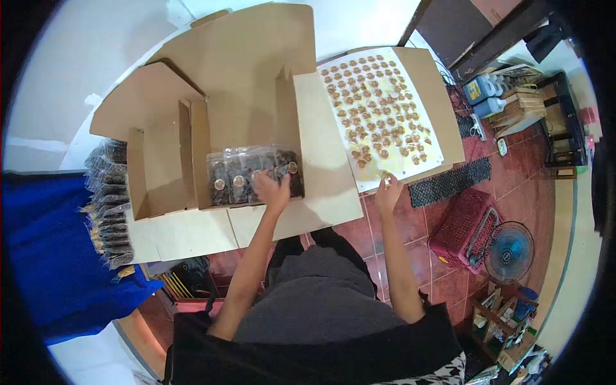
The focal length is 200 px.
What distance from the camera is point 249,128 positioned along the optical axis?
0.619m

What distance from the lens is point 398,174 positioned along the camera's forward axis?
58.6 centimetres

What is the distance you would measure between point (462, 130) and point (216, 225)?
174.8 cm

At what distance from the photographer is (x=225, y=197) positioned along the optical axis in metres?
0.580

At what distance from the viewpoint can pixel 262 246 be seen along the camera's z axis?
1.225 feet

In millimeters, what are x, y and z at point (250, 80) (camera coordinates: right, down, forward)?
(-191, -361, 582)

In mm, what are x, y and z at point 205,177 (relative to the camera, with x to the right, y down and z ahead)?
(-326, -31, 578)

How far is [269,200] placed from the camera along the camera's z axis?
0.439 meters

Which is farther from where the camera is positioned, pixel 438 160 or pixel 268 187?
pixel 438 160

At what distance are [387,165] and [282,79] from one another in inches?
17.20

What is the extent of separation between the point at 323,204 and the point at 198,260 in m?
1.213

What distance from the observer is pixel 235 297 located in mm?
289

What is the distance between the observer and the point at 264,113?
605 millimetres

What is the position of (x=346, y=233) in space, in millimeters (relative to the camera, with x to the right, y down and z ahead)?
(256, 297, 1232)

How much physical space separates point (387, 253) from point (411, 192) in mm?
934

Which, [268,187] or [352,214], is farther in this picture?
[352,214]

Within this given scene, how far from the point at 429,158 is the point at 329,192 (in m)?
0.366

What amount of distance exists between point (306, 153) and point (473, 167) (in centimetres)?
143.8

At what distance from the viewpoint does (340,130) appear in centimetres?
60.9

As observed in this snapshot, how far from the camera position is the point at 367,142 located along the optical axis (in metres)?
0.603
